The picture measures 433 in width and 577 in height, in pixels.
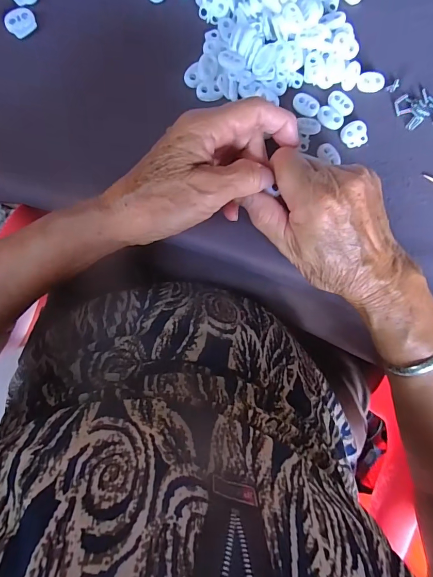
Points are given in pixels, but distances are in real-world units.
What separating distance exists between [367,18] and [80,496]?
40.3 cm

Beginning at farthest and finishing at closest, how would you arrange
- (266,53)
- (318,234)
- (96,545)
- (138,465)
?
(266,53)
(318,234)
(138,465)
(96,545)

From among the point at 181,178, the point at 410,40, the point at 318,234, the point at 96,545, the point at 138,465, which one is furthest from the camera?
the point at 410,40

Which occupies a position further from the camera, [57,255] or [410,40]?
[410,40]

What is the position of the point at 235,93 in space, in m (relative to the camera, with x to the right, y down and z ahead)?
(0.014, -0.158, 0.286)

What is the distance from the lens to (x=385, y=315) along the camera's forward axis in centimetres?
25.6

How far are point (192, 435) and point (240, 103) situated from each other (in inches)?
7.92

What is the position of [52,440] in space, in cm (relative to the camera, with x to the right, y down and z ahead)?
(-8.4, 7.8, 18.0)

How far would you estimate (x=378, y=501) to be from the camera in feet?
1.164

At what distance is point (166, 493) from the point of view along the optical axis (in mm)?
171

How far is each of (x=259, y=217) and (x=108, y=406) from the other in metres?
0.155

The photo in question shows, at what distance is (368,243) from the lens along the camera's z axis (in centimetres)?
24.3

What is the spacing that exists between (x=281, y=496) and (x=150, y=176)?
0.194 m

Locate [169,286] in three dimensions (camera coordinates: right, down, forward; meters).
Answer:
(-0.045, -0.002, 0.330)

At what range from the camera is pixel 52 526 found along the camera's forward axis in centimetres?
14.0

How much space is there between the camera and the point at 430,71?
0.316 metres

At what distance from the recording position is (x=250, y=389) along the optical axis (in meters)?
0.255

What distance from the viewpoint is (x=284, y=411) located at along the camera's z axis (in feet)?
0.846

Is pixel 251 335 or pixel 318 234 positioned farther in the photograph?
pixel 251 335

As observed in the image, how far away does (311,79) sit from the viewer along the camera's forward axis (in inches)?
11.69

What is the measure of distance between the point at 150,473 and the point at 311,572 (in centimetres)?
8.6

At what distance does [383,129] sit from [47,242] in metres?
0.282

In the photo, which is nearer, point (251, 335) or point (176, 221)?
point (176, 221)
